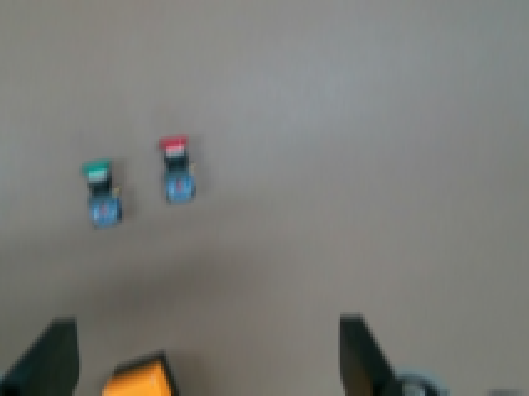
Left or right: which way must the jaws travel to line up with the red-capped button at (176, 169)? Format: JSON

{"estimate": "left"}

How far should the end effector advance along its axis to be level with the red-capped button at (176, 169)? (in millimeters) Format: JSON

{"estimate_mm": 405}

